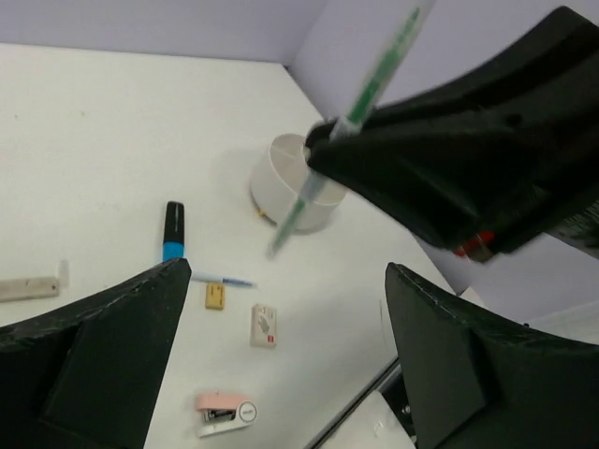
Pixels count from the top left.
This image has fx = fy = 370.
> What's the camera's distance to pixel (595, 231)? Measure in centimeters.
17.3cm.
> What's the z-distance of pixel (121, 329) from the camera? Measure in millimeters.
95mm.
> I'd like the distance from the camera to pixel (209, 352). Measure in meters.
0.442m.
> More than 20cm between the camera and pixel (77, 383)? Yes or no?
No.
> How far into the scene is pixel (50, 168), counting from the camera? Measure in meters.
0.464m.
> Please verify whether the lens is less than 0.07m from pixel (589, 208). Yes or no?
No.
